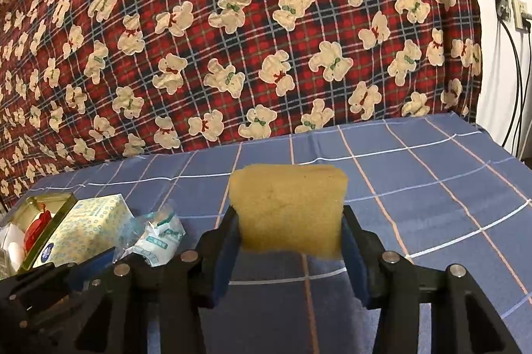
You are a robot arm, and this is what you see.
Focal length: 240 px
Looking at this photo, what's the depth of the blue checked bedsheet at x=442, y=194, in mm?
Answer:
225
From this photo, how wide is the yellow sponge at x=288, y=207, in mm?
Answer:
55
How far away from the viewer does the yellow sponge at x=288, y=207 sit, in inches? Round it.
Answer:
4
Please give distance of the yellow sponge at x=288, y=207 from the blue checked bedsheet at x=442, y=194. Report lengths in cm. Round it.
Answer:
21
